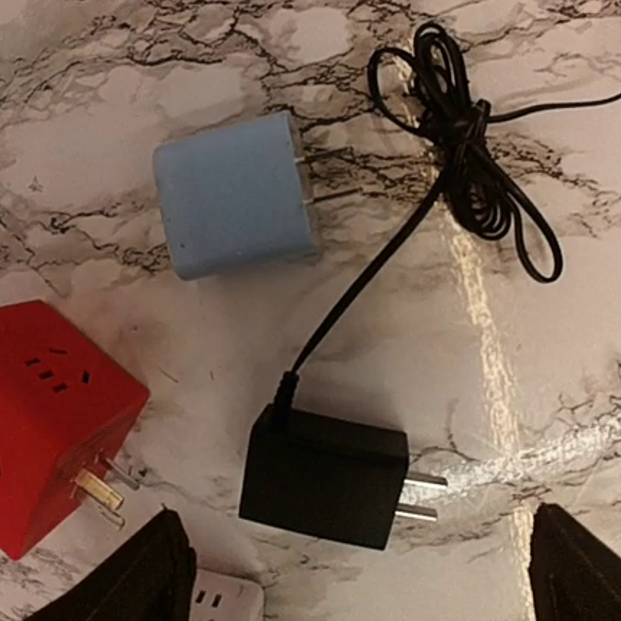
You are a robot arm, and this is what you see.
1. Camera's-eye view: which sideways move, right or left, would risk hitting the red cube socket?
left
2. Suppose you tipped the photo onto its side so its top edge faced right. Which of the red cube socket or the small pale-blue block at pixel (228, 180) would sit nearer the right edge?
the small pale-blue block
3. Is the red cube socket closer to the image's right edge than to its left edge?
no
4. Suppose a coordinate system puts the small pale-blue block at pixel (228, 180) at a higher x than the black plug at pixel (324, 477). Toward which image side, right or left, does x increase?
left
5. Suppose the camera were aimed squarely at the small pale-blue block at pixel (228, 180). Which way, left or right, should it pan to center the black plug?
right
